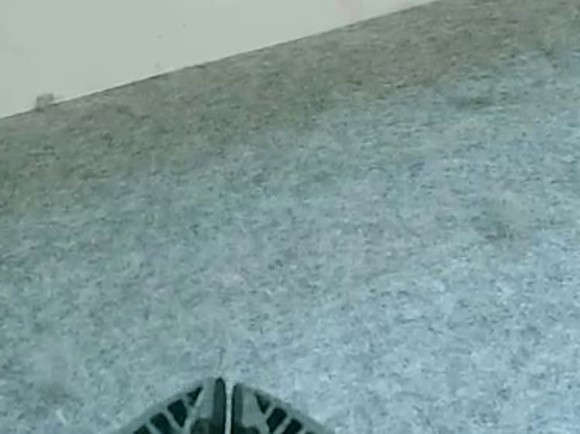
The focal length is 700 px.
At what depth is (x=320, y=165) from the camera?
1.125ft

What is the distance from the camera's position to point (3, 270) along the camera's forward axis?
308mm

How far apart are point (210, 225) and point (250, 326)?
68mm

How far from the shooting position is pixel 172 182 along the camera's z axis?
0.347m

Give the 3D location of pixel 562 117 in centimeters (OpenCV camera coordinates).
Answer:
(13.4, -4.9, 35.1)

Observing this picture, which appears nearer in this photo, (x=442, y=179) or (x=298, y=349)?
(x=298, y=349)

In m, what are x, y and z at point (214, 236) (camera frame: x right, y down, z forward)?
(-0.033, 0.009, 0.309)

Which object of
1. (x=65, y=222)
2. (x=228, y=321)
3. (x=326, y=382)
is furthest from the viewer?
(x=65, y=222)

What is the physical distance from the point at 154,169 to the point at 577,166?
201 mm

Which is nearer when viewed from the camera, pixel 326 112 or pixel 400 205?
pixel 400 205

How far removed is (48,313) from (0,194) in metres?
0.102

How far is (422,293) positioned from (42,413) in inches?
5.75

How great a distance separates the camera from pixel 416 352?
0.803ft

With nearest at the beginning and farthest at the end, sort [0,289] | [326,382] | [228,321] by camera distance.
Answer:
1. [326,382]
2. [228,321]
3. [0,289]

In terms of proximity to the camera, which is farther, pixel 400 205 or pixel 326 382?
pixel 400 205

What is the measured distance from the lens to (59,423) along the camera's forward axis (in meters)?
0.238

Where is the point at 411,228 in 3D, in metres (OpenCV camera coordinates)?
(0.052, 0.005, 0.298)

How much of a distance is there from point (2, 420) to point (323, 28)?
31.7cm

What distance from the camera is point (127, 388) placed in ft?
0.811

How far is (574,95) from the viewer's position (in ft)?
1.199

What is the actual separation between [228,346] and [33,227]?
0.131 meters

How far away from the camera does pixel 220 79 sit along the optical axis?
42.6 cm

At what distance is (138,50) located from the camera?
42.8 cm
